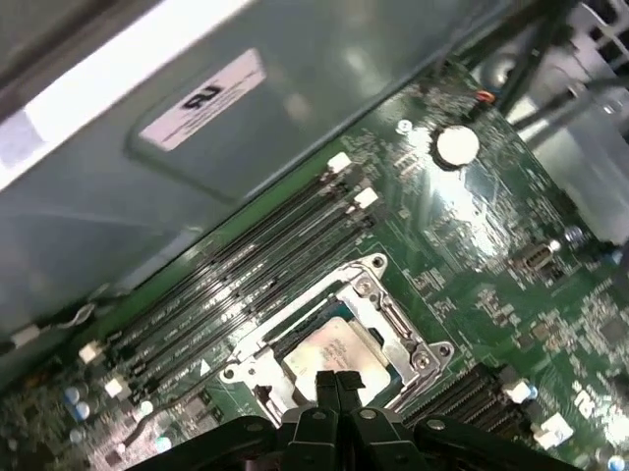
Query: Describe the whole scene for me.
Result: A green circuit board sits inside a metal case, with a processor held in a metal frame near the middle and long black memory slots on both sides of it. A round silvery battery is toward the upper right, and a grey metal panel with a pale label fills the upper left. The black fingers of a gripper reach in from the bottom edge.
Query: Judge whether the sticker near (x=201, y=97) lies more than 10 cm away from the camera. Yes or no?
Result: No
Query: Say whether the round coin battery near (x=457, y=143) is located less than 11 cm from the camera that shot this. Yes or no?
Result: No
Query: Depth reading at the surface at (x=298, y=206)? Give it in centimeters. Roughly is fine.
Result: Roughly 20 cm
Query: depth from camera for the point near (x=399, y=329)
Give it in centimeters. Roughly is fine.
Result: Roughly 19 cm
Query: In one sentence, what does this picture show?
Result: It shows a black gripper held over a green computer circuit board with a silvery processor in its socket, inside a grey metal case.
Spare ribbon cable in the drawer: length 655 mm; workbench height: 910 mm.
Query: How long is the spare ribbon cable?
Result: The spare ribbon cable is 655 mm long.
